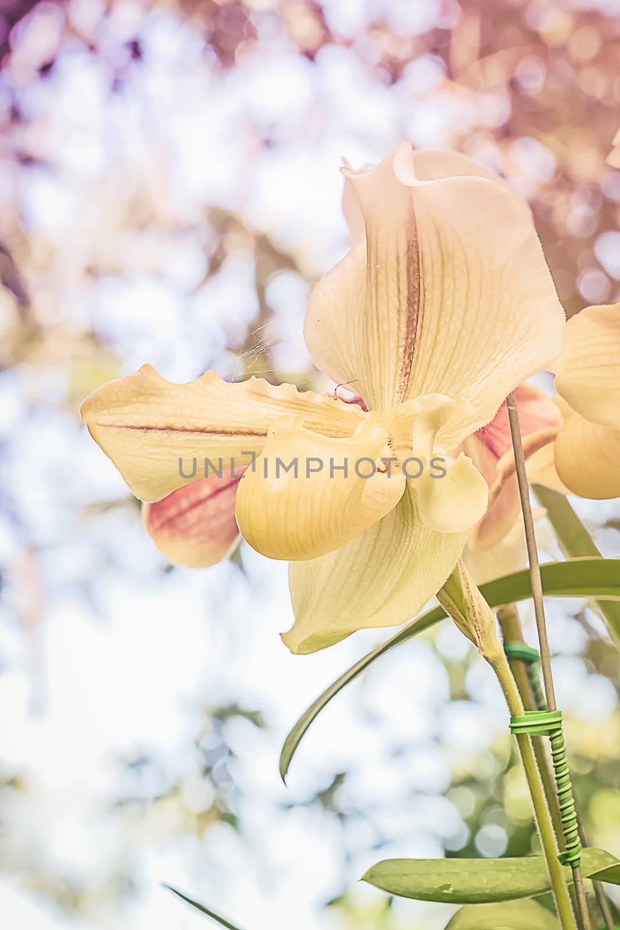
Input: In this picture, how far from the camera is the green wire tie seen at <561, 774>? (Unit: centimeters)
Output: Somewhere near 26.6 cm.
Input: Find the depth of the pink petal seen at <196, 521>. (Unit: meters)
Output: Depth: 0.326 m.
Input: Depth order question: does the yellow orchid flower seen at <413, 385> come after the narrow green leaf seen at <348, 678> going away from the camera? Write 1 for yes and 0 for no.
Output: 0
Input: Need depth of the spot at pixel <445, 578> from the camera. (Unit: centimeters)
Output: 25.5 cm or so.
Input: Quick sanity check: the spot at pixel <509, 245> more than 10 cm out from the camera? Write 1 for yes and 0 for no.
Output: 1
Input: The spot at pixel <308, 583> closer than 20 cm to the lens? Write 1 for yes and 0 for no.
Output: 0
